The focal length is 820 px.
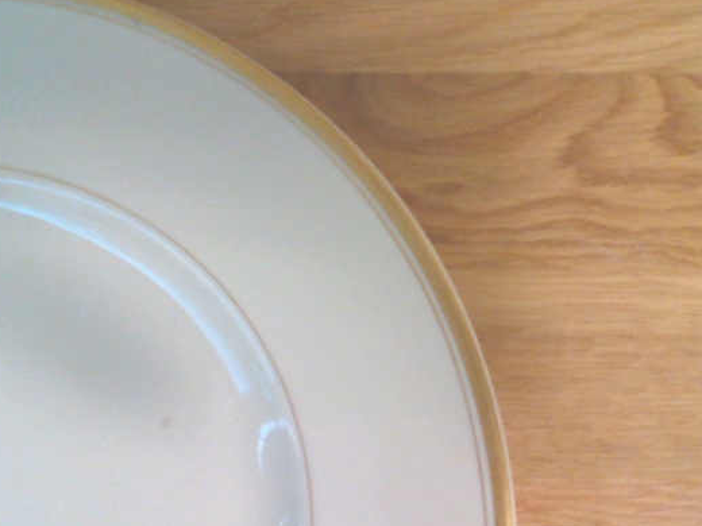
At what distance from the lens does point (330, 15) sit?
200 mm

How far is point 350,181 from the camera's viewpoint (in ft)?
0.577

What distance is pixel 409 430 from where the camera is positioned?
0.174m

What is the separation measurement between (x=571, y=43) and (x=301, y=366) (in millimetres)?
102

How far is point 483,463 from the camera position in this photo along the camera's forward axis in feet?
0.565

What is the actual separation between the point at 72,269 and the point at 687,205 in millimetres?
146

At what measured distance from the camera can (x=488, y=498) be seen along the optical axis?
17.2 centimetres

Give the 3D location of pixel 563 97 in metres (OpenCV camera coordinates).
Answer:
(0.052, -0.040, 0.199)

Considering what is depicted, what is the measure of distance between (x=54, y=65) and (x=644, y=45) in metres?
0.137

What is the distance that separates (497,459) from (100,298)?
95 millimetres

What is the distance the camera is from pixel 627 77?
199 millimetres

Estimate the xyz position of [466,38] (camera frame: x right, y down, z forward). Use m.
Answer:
(0.028, -0.055, 0.200)

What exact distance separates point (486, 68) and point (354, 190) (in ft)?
0.169

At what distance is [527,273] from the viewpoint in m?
0.196

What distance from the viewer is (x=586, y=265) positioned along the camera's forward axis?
0.196 metres

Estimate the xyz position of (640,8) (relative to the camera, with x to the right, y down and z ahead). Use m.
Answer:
(0.071, -0.062, 0.199)

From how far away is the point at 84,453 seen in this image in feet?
0.622

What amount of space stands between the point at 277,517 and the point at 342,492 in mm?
17
